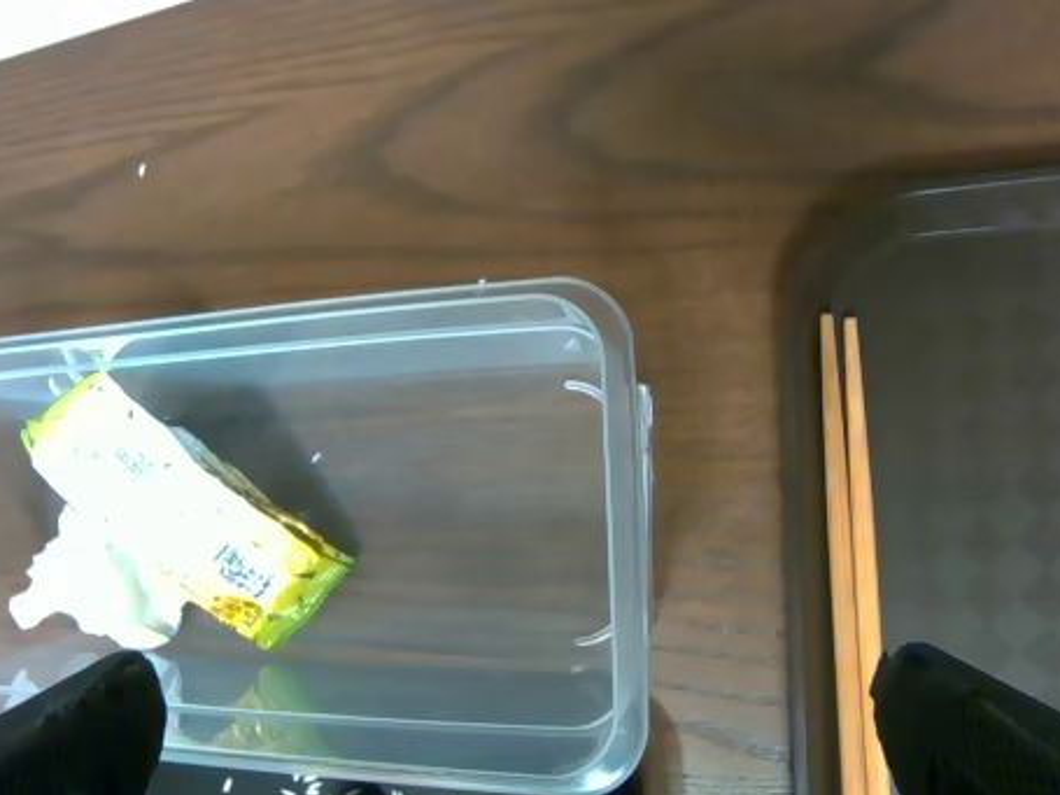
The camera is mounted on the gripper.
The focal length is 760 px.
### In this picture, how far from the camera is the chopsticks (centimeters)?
roughly 25.6 cm

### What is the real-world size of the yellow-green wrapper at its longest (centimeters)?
roughly 13.0 cm

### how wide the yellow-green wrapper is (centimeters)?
roughly 4.9 cm

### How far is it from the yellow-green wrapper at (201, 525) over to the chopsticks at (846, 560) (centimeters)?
roughly 23.8 cm

